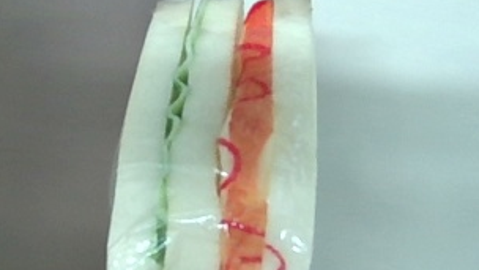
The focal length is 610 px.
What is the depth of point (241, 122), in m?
0.140
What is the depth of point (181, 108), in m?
0.145
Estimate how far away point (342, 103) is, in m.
0.294
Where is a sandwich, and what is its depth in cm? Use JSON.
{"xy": [216, 237], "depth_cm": 12.7}
